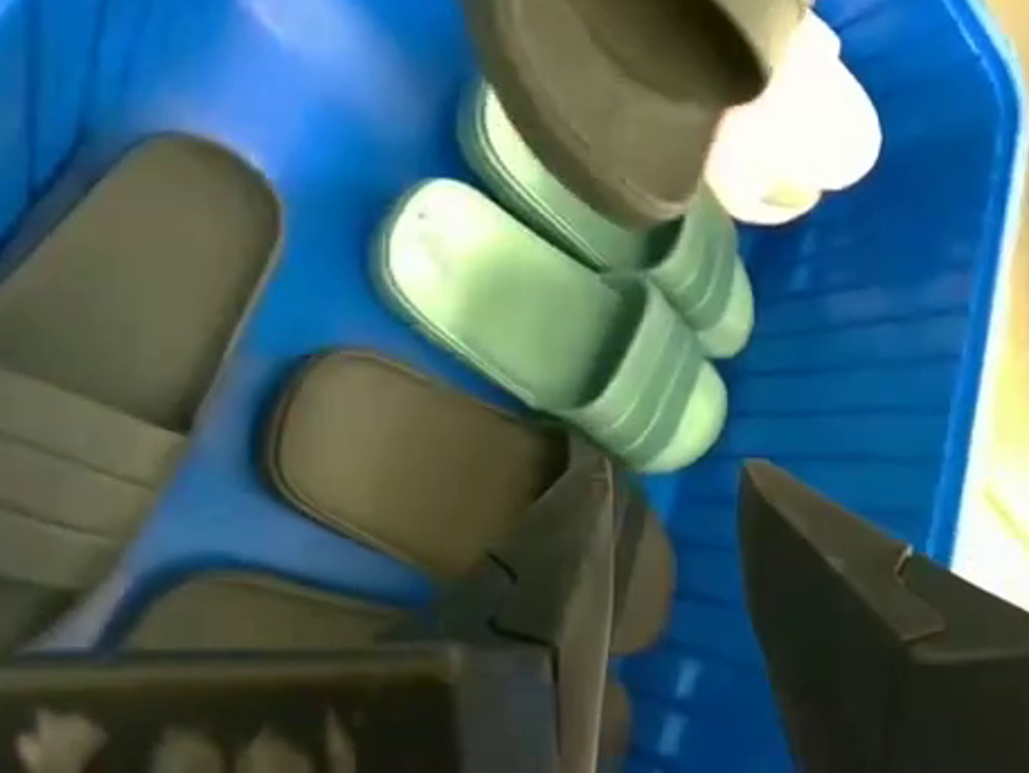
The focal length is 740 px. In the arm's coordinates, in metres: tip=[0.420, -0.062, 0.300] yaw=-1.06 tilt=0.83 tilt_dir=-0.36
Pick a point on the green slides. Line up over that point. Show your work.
Green slides: pixel (579, 348)
Spot straight below the gripper: (246, 468)
Error right in the image ≈ 0.162 m
Error up in the image ≈ 0.066 m
Image right, in the arm's axes = (cos(yaw), sin(yaw)) = (cos(-1.06), sin(-1.06)) = (0.489, -0.872)
Image up, in the arm's axes = (-sin(yaw), cos(yaw)) = (0.872, 0.489)
Move = error right × image right + error up × image up = 0.162 × (0.489, -0.872) + 0.066 × (0.872, 0.489) = (0.137, -0.109) m
Goal = tip + move = (0.420, -0.062) + (0.137, -0.109) = (0.557, -0.171) m
Distance to move = √(0.137² + (-0.109)²) = 0.175 m
Lined up to begin with (within 0.02 m)? 0.175 ≥ 0.02, so no
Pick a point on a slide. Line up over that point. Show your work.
Slide: pixel (627, 75)
Spot straight below the gripper: (246, 468)
Error right in the image ≈ 0.042 m
Error up in the image ≈ 0.108 m
Image right, in the arm's axes = (cos(yaw), sin(yaw)) = (cos(-1.06), sin(-1.06)) = (0.489, -0.872)
Image up, in the arm's axes = (-sin(yaw), cos(yaw)) = (0.872, 0.489)
Move = error right × image right + error up × image up = 0.042 × (0.489, -0.872) + 0.108 × (0.872, 0.489) = (0.115, 0.016) m
Goal = tip + move = (0.420, -0.062) + (0.115, 0.016) = (0.535, -0.046) m
Distance to move = √(0.115² + 0.016²) = 0.116 m
Lined up to begin with (within 0.02 m)? 0.116 ≥ 0.02, so no
